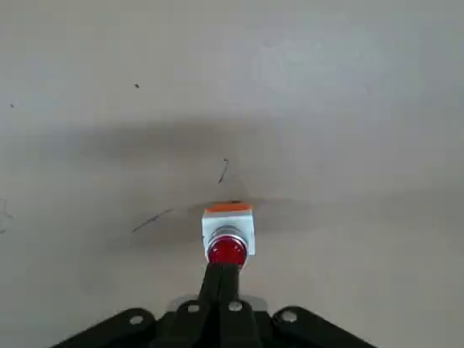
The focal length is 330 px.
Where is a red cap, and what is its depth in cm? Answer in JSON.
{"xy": [228, 250], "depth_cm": 20.6}
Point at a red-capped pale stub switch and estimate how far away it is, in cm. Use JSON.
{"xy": [228, 222], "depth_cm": 23.2}
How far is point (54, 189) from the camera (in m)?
0.274
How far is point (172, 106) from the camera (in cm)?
26.4
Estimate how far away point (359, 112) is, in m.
0.266
